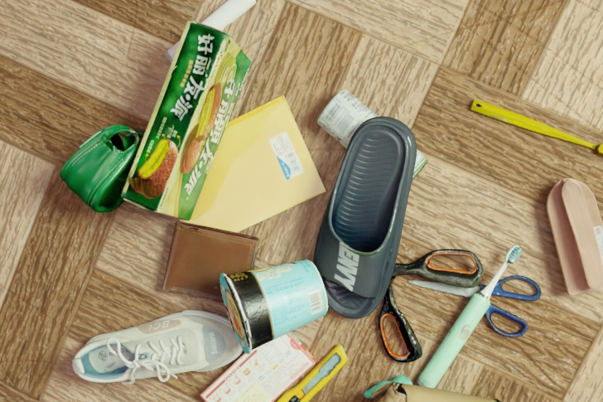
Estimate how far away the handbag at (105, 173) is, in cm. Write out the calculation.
Edges: (120, 124), (95, 211)
Real size across the view ≈ 12.1 cm
Size in the image = sqrt((120 - 95)^2 + (211 - 124)^2) = 91 px
Focal length ≈ 760 px
Distance = focal length * real size / size in the image = 760 * 12.1 / 91 = 101.1 cm
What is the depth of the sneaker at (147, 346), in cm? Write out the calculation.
Edges: (72, 370), (234, 331)
Real size across the view ≈ 23.1 cm
Size in the image = sqrt((234 - 72)^2 + (370 - 331)^2) = 167 px
Distance = focal length * real size / size in the image = 760 * 23.1 / 167 = 105.1 cm
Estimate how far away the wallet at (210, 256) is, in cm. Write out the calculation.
Edges: (169, 250), (253, 267)
Real size across the view ≈ 11.8 cm
Size in the image = sqrt((253 - 169)^2 + (267 - 250)^2) = 86 px
Distance = focal length * real size / size in the image = 760 * 11.8 / 86 = 104.3 cm
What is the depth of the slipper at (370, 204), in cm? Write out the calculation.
Edges: (383, 117), (342, 316)
Real size across the view ≈ 25.7 cm
Size in the image = sqrt((383 - 342)^2 + (316 - 117)^2) = 203 px
Distance = focal length * real size / size in the image = 760 * 25.7 / 203 = 96.2 cm
